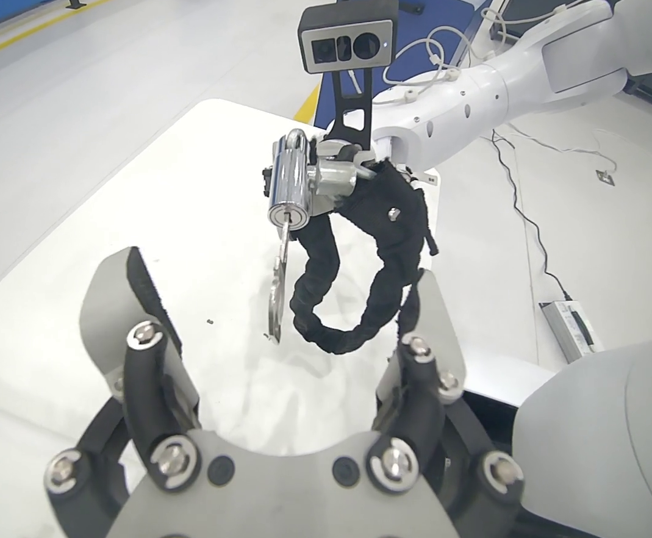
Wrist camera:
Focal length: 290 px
How far off is the spot at pixel <258, 236> from the spot at pixel <53, 222>? Measure in cm. 119.9cm
What's the z-distance of the chrome lock @ <289, 182> from the camera? Measure in cm. The chrome lock @ <289, 182> sits about 12.8cm away.
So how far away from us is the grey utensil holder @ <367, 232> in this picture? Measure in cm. I can't answer that: there isn't a grey utensil holder in the photo.
Which is the more faraway one, the spot at pixel <336, 50> or the spot at pixel <521, 136>? The spot at pixel <521, 136>, it's more distant.
